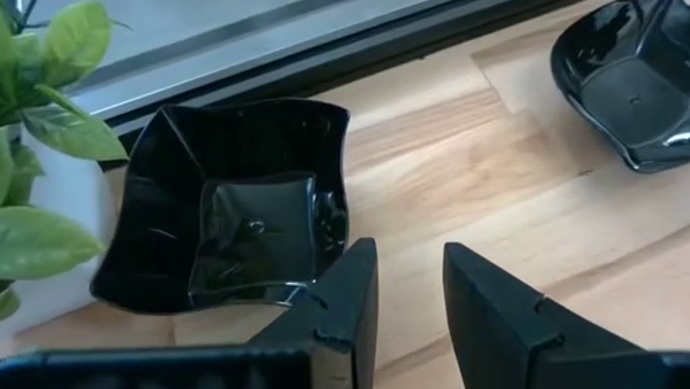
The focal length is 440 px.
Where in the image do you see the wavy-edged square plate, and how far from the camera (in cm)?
(232, 207), 20.4 cm

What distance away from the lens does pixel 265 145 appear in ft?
0.680

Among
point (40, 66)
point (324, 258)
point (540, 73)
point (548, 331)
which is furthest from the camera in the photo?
point (540, 73)

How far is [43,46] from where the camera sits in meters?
0.121

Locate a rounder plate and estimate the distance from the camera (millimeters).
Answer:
(657,62), 185 millimeters

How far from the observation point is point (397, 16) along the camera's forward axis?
224 millimetres

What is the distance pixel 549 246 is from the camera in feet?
0.571

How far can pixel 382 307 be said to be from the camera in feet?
0.570

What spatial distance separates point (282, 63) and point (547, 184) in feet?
0.463

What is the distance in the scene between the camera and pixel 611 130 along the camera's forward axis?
0.173 m

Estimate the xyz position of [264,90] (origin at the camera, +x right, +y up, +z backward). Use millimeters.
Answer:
(-40, 52, -220)

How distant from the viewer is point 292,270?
0.613 feet

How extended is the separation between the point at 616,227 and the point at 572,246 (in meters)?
0.021

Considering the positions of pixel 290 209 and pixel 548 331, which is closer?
pixel 548 331

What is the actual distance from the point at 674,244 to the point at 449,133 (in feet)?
0.344

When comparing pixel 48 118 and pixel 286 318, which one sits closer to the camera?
pixel 286 318

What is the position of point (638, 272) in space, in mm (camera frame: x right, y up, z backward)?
(116, -31, -164)

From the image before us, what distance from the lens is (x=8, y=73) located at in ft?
0.399

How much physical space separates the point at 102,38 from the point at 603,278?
19.1cm
